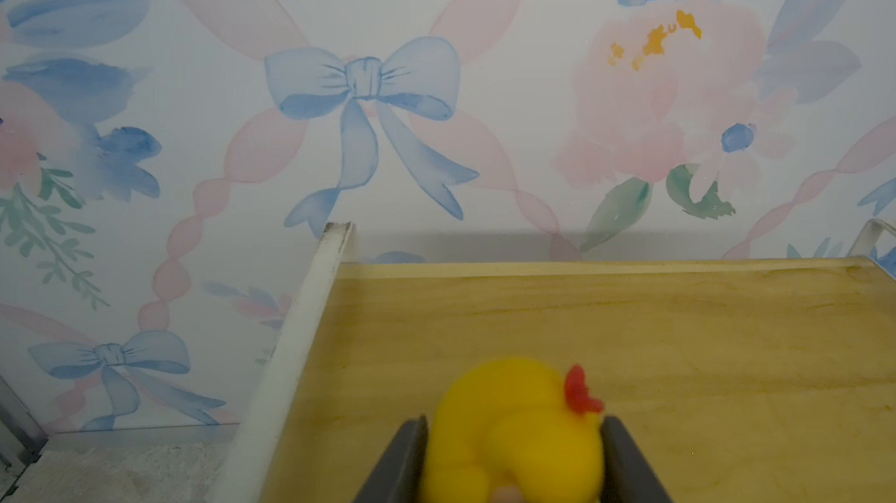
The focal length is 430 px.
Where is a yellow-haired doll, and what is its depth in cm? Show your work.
Position in the image: (512, 477)
Endpoints: (424, 463), (603, 463)
Size in the image = 603 − 424 = 179 px
Actual size ≈ 3.2 cm
Distance = focal length × actual size ÷ size in the image = 430 × 3.2 ÷ 179 = 7.7 cm
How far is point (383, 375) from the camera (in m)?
0.164
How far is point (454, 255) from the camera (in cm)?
41.5
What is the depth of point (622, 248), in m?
0.436
